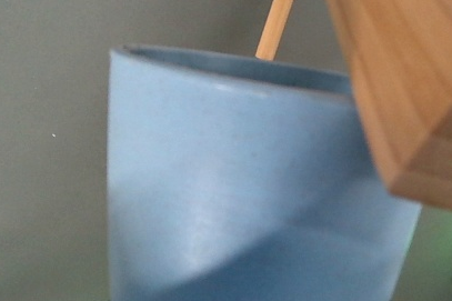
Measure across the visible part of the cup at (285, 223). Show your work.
Real size: about 7.0 cm
Edge pixels: (108, 223), (415, 223)
Size in pixels = 415 - 108 = 307 px
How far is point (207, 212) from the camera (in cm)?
8.1
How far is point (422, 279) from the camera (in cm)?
67.0
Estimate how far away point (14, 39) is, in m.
0.402
